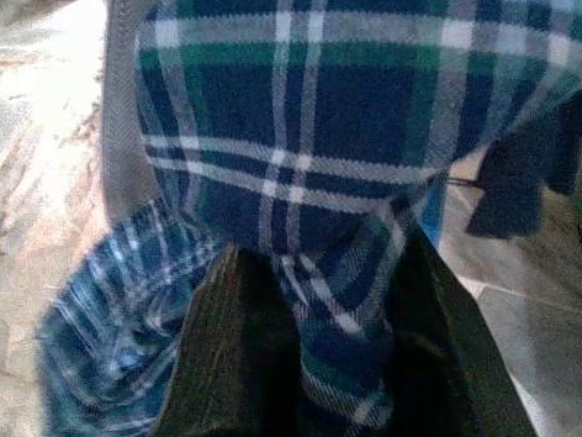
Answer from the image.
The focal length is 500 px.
What depth would a depth sensor at the camera report for the spot at (384, 383) in mm?
Answer: 65
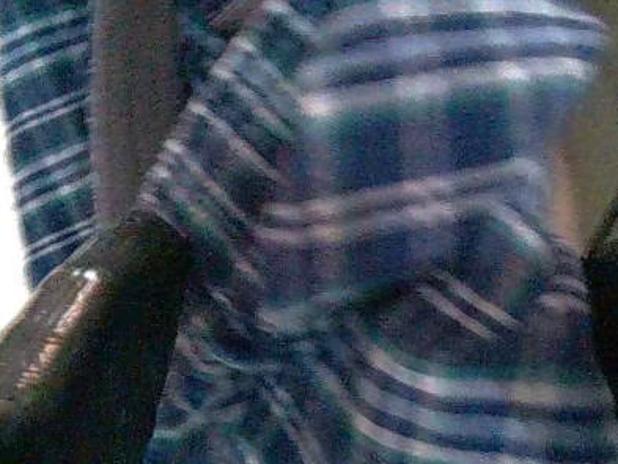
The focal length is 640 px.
What depth would a depth sensor at the camera report for the spot at (510, 84) in mm?
Answer: 80
